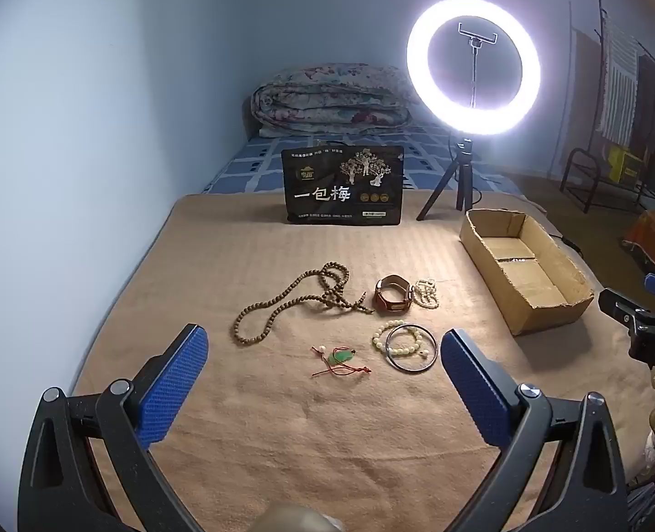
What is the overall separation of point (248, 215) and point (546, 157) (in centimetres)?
228.0

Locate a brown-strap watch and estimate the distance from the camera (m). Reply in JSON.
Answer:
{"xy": [393, 295], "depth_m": 0.418}

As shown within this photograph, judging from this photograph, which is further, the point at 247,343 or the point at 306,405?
the point at 247,343

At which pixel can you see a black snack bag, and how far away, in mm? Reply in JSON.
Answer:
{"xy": [343, 184], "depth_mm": 538}

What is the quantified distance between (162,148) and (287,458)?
65.3 centimetres

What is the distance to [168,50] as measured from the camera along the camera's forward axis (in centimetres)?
45.1

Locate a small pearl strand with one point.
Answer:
(426, 292)

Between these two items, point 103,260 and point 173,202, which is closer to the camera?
point 103,260

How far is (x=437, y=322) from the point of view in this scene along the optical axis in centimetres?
37.4

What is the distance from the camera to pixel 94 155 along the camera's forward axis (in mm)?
324

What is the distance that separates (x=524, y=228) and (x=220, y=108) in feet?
3.225

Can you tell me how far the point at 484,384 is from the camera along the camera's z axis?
7.3cm

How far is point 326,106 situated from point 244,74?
402mm

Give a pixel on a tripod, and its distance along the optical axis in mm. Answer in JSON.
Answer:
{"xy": [473, 65], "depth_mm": 348}

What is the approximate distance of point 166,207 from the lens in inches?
22.78

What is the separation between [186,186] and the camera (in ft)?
2.181

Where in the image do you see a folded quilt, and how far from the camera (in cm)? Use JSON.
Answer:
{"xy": [330, 100], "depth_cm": 105.1}

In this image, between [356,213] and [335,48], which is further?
[335,48]

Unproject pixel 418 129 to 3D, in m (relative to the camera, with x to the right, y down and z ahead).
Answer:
(0.478, -0.704, 1.288)

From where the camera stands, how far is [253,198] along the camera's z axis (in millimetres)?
651

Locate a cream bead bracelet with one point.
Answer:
[400,338]

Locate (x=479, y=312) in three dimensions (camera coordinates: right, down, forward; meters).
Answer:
(0.230, 0.073, 0.378)

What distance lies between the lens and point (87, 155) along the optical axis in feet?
1.000
